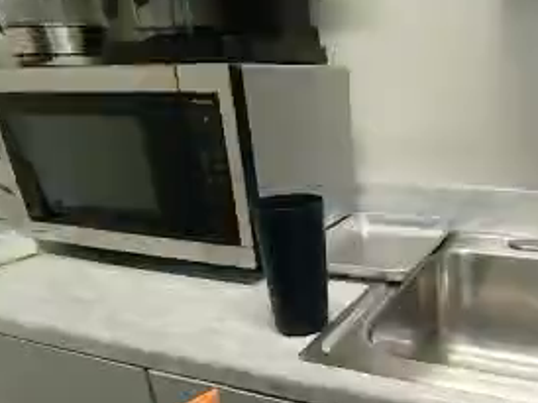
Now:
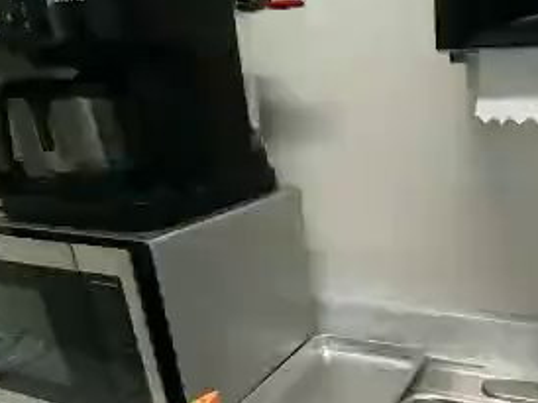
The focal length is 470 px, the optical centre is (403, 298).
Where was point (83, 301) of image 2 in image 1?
[179, 123]
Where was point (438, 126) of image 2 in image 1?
[473, 6]
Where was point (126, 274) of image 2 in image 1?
[224, 88]
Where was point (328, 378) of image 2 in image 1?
[371, 241]
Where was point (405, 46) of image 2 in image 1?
out of view
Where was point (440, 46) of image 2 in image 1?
out of view
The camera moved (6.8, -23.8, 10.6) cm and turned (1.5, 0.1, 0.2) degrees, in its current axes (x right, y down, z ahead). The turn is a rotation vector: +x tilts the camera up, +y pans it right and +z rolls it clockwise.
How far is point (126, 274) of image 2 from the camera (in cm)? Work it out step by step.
In image 1: (224, 88)
Lens distortion: small
With the camera's turn undone = (224, 88) rotated by (-1.5, -0.1, -0.2) degrees = (224, 103)
Disparity in y = 103 - 274 = -171 px
Pixels from centre = 103 - 298 = -195 px
Depth = (focal length * move down - pixels from centre * move ahead) / disparity = (470 * (-23.8) - (-195) * 10.6) / (-171) = (-11186 - (-2067)) / (-171) = -9119 / (-171) = 53.3 cm
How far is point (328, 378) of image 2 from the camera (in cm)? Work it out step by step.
In image 1: (371, 241)
Lens distortion: small
With the camera's turn undone = (371, 241) rotated by (-1.5, -0.1, -0.2) degrees = (370, 254)
Disparity in y = 254 - 378 = -124 px
Pixels from centre = 254 - 298 = -44 px
Depth = (focal length * move down - pixels from centre * move ahead) / disparity = (470 * (-23.8) - (-44) * 10.6) / (-124) = (-11186 - (-466.4)) / (-124) = -10719.6 / (-124) = 86.4 cm
